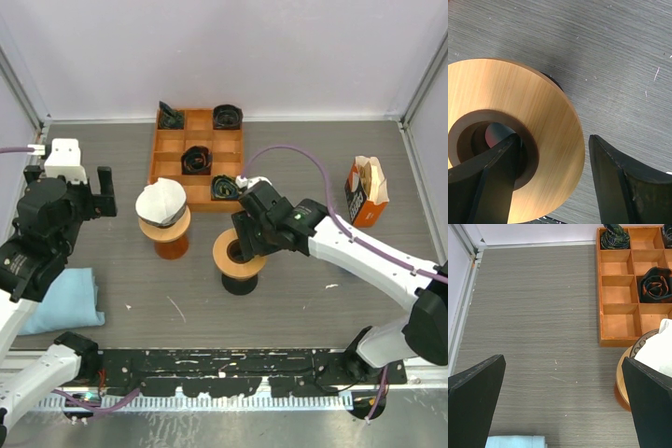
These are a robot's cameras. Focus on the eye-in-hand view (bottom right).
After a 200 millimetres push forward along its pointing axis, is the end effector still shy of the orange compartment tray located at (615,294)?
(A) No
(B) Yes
B

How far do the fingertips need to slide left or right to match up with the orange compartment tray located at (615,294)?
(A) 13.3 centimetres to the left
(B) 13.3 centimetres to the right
B

